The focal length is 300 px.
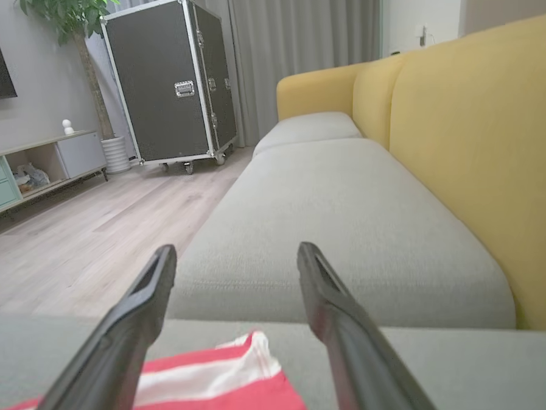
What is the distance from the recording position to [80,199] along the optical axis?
2.294 m

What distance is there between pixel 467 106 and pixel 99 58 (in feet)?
11.902

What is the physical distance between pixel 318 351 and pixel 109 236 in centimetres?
157.3

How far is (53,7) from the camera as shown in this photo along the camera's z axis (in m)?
2.504

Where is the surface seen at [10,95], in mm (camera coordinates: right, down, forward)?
(-2033, -868, 2127)

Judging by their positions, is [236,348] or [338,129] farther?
[338,129]

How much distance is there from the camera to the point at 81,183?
2858mm

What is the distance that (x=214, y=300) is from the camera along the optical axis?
49.4cm

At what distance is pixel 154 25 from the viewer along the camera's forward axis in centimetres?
222.1

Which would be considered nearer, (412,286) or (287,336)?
(287,336)

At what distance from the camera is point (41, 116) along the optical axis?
247.9cm

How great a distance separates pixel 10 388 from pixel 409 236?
0.596 m

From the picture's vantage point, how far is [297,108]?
260.6 cm

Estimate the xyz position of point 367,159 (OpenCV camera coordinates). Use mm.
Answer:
(301, -144, 1028)

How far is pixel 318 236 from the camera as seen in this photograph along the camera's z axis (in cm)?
55.7

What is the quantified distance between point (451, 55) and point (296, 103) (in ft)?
6.062

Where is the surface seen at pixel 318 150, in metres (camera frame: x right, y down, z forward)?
(0.166, -0.202, 1.186)

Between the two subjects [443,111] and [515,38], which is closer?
[515,38]

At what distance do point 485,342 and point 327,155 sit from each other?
85.3cm

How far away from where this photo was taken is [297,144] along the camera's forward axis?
137.0 centimetres

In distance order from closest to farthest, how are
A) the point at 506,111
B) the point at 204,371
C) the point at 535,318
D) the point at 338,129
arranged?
1. the point at 204,371
2. the point at 535,318
3. the point at 506,111
4. the point at 338,129

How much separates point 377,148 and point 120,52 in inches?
85.66

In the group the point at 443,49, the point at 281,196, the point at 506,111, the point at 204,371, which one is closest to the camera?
the point at 204,371
